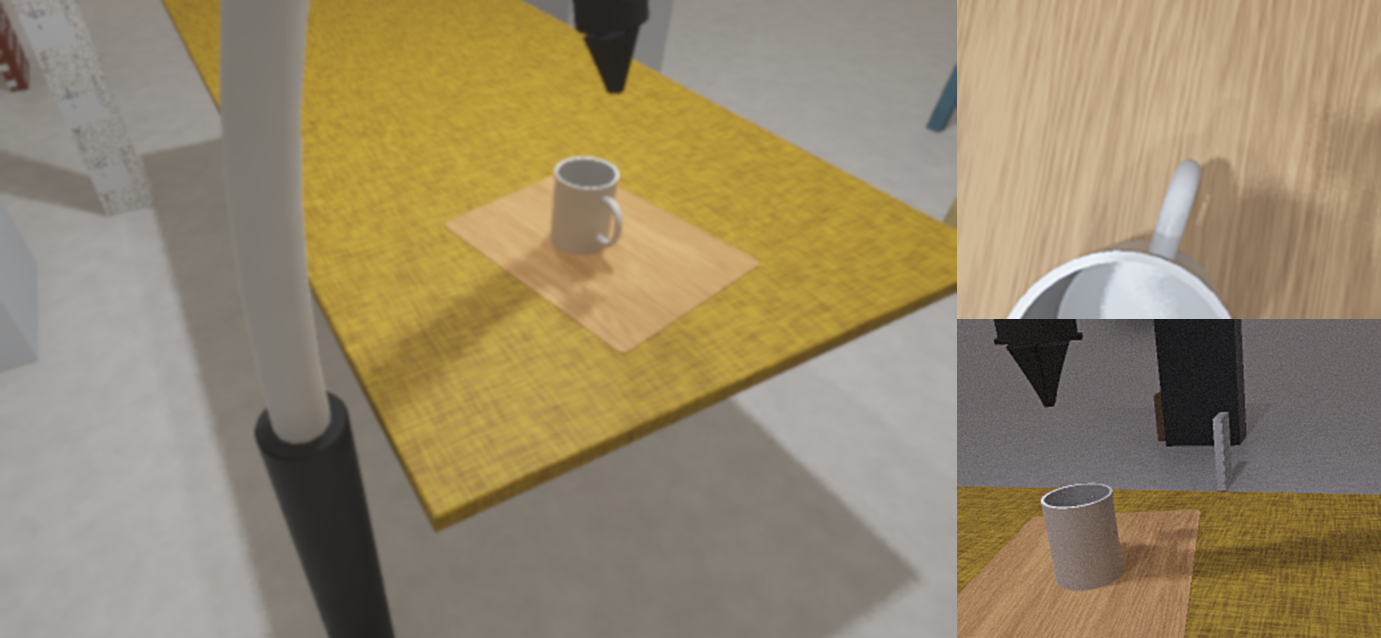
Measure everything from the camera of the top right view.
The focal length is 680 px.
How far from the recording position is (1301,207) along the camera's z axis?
0.316 metres

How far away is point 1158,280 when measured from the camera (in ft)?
1.020

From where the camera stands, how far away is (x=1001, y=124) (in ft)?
1.057

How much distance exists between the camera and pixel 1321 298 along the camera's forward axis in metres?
0.313
